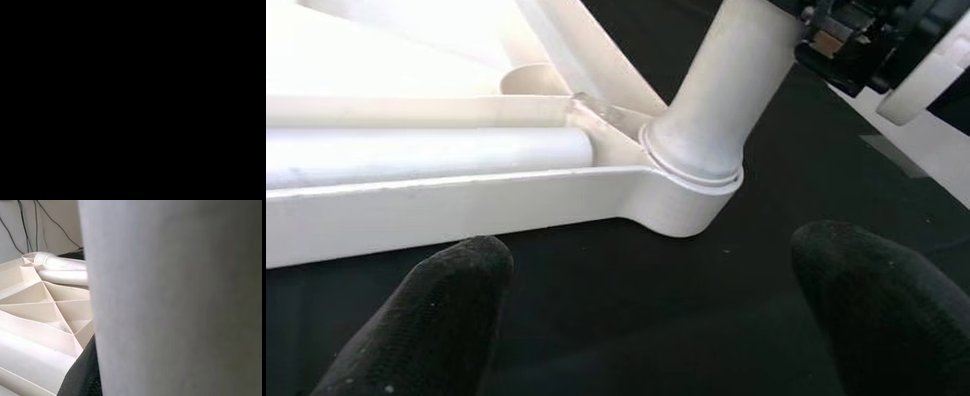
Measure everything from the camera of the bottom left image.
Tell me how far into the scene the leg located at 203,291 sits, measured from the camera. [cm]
4.8 centimeters.
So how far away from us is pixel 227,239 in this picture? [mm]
44 millimeters.
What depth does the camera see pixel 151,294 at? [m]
0.050 meters.
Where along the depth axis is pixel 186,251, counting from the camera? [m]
0.046 meters.
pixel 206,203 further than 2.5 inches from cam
No.
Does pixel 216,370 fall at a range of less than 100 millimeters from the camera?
Yes.
